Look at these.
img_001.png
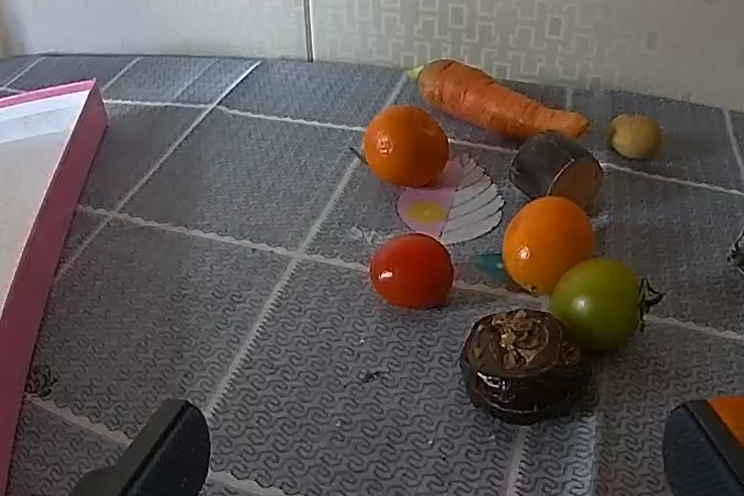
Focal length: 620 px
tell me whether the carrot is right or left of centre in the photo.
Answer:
right
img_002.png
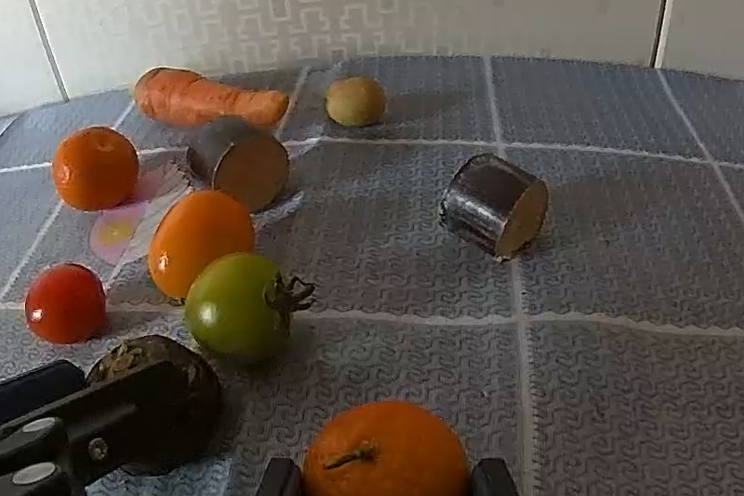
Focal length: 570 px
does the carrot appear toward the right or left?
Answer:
left
